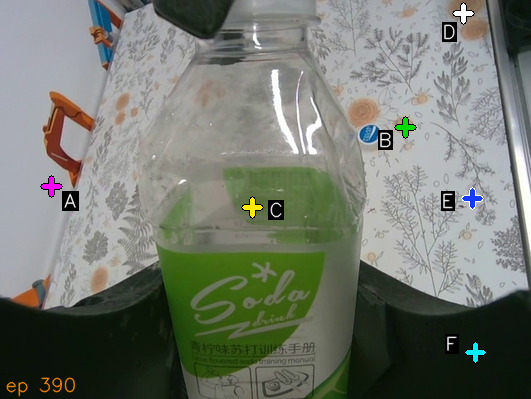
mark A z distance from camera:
64.7 centimetres.
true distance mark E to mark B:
11.1 centimetres.
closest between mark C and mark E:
Mark C.
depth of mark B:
38.9 centimetres.
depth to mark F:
4.3 centimetres.
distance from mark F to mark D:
49.0 centimetres.
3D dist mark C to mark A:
71.4 centimetres.
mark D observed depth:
40.1 centimetres.
